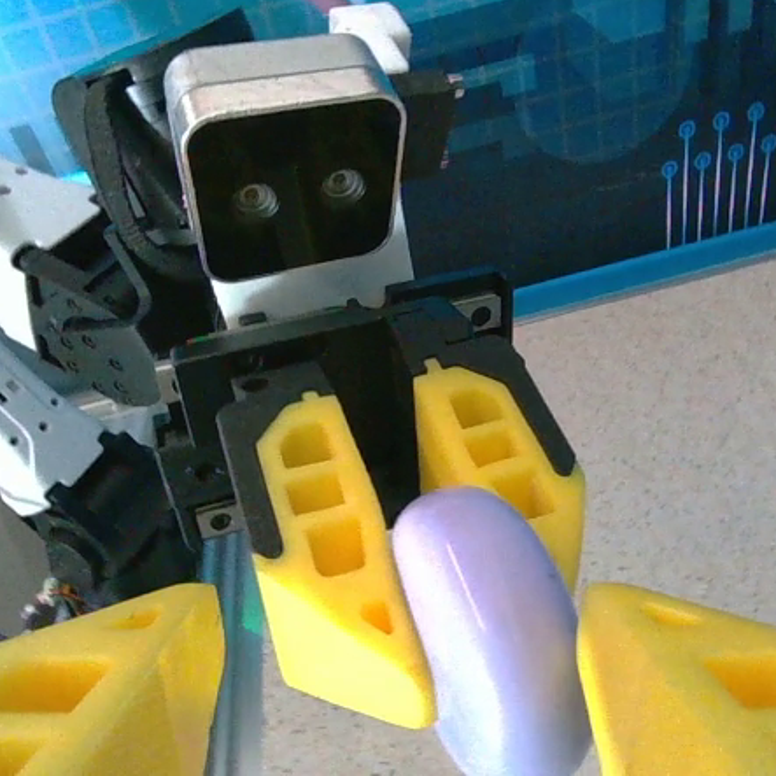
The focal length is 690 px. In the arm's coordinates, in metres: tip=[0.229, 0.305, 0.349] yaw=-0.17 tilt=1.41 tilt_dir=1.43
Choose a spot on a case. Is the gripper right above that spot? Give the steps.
Case: pixel (491, 636)
Going straight down, the gripper lands at: (428, 710)
Gap right in the picture ≈ 0.012 m
Gap up in the picture ≈ 0.003 m
Picture right, in the arm's axes = (cos(yaw), sin(yaw)) = (cos(-0.17), sin(-0.17)) = (0.986, -0.169)
Picture up, in the arm's axes = (-sin(yaw), cos(yaw)) = (0.169, 0.986)
Move = gap right · picture right + gap up · picture up = 0.012 · (0.986, -0.169) + 0.003 · (0.169, 0.986) = (0.012, 0.001) m
New position = tip + move = (0.229, 0.305) + (0.012, 0.001) = (0.241, 0.306) m
Length of the move = √(0.012² + 0.001²) = 0.012 m
Lined up (within 0.02 m)? 0.012 < 0.02, so yes
